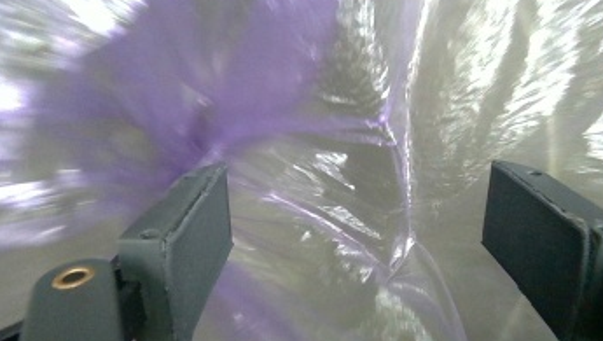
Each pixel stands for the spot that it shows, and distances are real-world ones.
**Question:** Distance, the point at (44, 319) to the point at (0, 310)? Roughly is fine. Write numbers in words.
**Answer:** twenty centimetres

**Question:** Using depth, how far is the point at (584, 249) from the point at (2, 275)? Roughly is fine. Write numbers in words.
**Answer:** twenty-six centimetres

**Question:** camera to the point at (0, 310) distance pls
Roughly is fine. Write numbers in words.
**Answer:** twenty-one centimetres

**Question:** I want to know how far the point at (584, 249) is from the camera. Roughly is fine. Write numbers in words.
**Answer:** seven centimetres

